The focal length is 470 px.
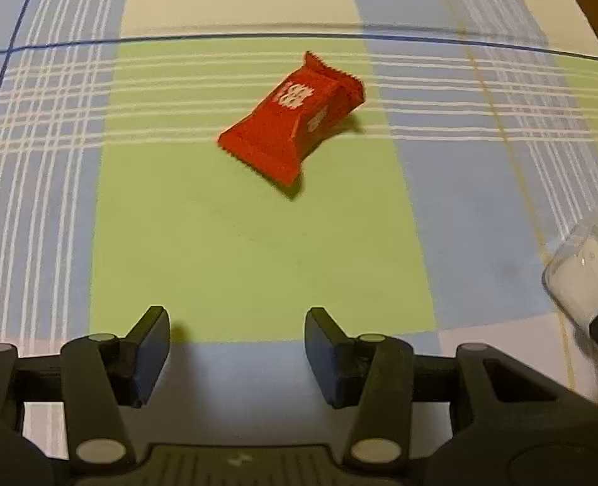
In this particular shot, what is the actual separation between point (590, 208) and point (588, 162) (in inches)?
1.31

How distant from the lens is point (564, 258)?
0.207 metres

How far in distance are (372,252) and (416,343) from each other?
4.5cm

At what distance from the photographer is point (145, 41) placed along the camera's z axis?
240 mm

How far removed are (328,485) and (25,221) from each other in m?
0.191

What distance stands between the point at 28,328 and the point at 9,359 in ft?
0.355

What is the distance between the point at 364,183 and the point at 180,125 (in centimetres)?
9.4

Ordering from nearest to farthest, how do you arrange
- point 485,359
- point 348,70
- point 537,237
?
point 485,359
point 537,237
point 348,70

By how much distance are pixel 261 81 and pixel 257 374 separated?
0.485ft

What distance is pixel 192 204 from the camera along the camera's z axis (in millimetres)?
206

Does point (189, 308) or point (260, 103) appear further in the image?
point (260, 103)

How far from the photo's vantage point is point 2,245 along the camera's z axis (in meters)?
0.186

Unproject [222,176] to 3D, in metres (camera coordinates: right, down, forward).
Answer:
(-0.035, -0.031, 0.213)

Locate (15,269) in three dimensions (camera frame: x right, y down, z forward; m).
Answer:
(-0.126, 0.014, 0.183)

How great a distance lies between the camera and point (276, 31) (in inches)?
9.92

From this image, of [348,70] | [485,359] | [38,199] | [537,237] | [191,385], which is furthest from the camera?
[348,70]

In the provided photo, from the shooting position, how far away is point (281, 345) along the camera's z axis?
0.187 m

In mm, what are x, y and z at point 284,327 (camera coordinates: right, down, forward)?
(-6, 34, 190)

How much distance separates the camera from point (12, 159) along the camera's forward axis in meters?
0.202

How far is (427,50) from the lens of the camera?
0.262 meters

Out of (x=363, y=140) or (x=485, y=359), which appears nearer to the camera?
(x=485, y=359)

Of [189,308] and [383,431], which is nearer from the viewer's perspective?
[383,431]

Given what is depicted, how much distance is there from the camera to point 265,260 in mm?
200
